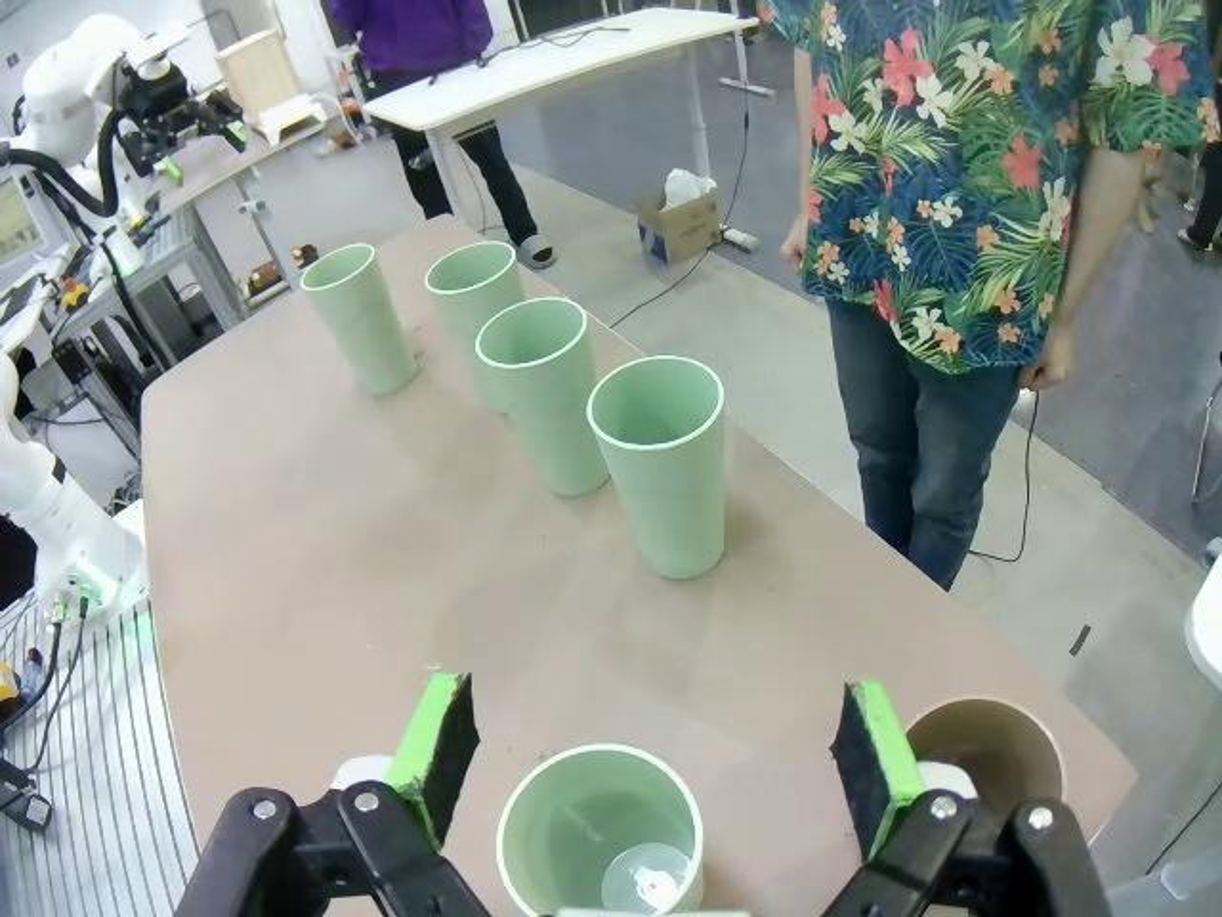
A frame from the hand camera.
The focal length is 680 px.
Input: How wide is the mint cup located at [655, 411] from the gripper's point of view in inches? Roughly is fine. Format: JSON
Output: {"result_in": 3}
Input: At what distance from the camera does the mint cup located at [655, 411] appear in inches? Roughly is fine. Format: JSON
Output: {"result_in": 19}
